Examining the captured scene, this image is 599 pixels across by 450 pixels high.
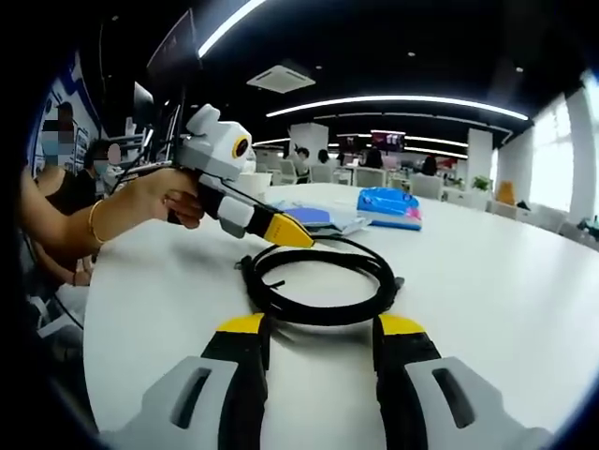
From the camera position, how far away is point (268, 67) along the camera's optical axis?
252.0 centimetres

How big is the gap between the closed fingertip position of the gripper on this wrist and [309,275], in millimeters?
73

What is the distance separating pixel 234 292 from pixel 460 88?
15.289 feet

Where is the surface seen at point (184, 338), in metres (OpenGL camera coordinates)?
(-0.091, -0.075, -0.097)

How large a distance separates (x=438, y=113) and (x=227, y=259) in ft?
17.618

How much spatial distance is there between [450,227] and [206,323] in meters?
0.509

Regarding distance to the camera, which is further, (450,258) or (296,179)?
(296,179)

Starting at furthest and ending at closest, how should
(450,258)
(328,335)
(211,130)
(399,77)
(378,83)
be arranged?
(378,83) → (399,77) → (450,258) → (211,130) → (328,335)

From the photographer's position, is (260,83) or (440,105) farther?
(440,105)

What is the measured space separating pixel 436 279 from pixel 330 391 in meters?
0.170

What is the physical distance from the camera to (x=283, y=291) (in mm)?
168

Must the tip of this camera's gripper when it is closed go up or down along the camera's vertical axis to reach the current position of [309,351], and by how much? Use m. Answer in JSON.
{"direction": "down", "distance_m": 0.021}

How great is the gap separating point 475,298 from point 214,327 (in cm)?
23.7

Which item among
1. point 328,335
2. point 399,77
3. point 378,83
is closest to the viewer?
point 328,335

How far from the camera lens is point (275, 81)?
9.389 ft

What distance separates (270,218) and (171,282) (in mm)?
123

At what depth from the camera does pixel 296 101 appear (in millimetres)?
4059

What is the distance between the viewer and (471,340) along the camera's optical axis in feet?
0.323

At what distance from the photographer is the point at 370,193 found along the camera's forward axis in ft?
1.266

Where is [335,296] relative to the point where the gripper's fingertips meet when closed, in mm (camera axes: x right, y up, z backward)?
(4, -3, -37)

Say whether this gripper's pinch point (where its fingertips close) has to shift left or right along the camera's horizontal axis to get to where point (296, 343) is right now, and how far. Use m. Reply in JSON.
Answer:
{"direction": "left", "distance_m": 0.025}

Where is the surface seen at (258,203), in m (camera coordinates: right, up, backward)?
(-0.057, 0.023, -0.184)

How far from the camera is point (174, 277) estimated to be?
0.164 meters

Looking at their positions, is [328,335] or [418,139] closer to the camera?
[328,335]

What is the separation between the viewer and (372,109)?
14.001 feet

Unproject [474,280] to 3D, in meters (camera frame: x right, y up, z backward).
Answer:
(0.187, -0.063, -0.180)

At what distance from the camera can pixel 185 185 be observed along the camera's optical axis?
17.7 centimetres
